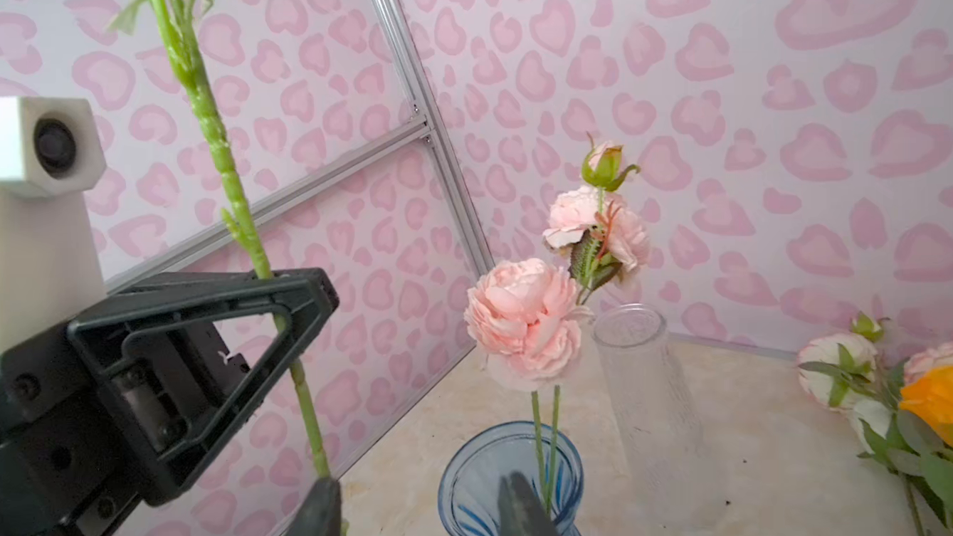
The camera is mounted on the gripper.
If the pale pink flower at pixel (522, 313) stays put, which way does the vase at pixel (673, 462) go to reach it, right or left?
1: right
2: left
2: left
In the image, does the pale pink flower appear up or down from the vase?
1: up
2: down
1: up
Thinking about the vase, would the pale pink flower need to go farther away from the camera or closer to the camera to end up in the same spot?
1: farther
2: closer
1: farther
